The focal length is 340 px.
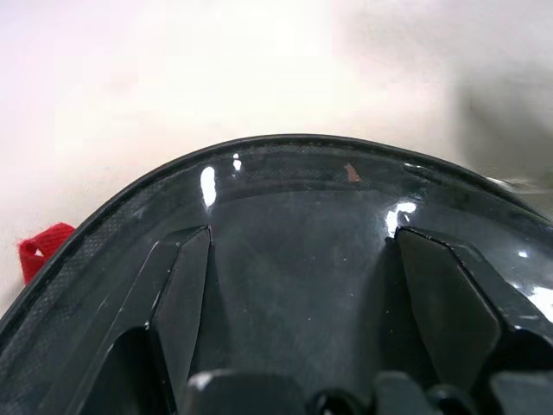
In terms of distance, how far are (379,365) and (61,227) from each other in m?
0.11

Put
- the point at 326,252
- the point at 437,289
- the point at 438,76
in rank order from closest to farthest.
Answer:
the point at 437,289 → the point at 326,252 → the point at 438,76

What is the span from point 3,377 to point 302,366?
73 mm

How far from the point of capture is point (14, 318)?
8.7 centimetres

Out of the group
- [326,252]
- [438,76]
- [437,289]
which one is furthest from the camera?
[438,76]

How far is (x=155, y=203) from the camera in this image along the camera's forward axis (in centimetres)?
11.3

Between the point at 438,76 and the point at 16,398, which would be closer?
the point at 16,398

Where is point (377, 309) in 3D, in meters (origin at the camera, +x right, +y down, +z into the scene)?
(0.028, 0.029, 0.097)

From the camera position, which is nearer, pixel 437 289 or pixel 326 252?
pixel 437 289

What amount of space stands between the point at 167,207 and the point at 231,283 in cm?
3.4

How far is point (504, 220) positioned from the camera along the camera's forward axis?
0.365 feet

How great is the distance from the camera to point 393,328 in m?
0.09

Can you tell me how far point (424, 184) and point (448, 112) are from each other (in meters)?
0.06

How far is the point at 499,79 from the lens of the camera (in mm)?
179

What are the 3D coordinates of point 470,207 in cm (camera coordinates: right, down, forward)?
(6.6, 0.0, 11.5)

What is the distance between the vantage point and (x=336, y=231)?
4.39 inches

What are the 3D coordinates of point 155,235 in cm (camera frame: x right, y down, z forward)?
(-3.9, 0.9, 10.8)

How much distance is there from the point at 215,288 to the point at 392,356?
0.05 m

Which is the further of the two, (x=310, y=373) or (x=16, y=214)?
(x=16, y=214)

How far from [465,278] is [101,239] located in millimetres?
98

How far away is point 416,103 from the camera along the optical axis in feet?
0.54

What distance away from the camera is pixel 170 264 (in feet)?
0.23

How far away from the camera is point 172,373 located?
65 millimetres
